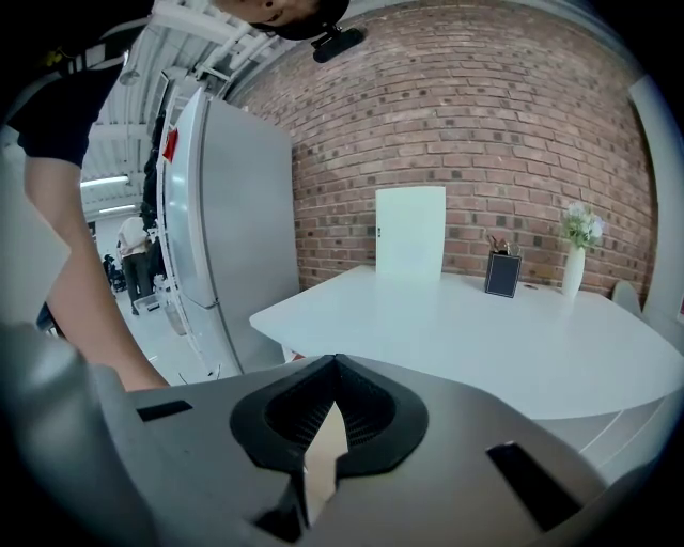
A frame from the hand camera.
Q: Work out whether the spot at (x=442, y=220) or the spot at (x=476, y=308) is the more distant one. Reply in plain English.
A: The spot at (x=442, y=220) is farther.
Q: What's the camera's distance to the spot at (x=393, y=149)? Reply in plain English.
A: It's about 59.0 centimetres away.
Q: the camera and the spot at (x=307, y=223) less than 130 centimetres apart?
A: Yes
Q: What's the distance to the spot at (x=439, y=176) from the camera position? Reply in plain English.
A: Around 54.2 centimetres.
